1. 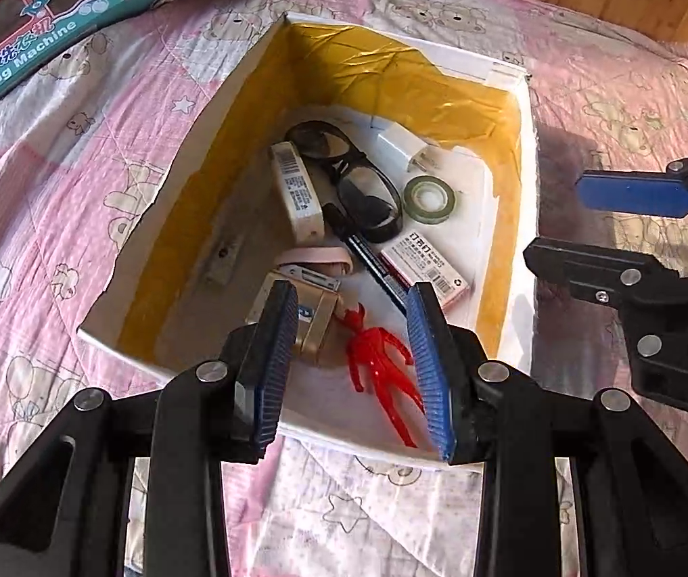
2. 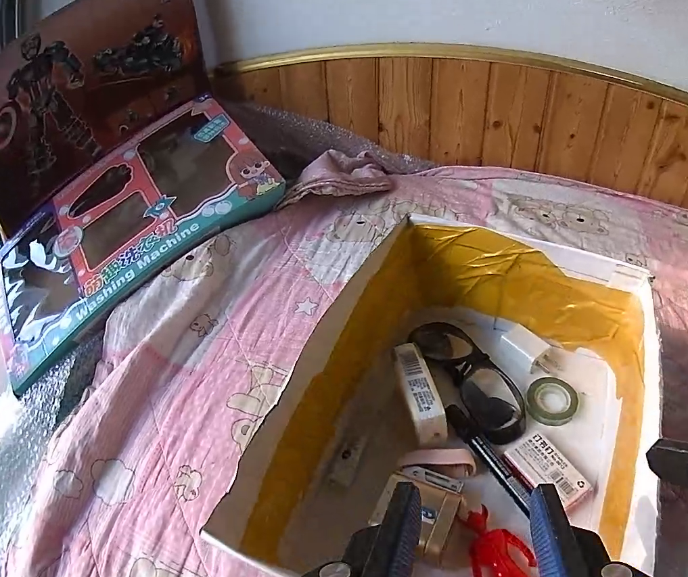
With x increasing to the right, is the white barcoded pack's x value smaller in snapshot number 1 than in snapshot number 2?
Yes.
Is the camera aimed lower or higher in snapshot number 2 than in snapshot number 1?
Higher.
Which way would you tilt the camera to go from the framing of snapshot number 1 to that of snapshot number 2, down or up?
Up.
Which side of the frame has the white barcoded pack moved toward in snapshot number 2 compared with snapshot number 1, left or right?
Right.
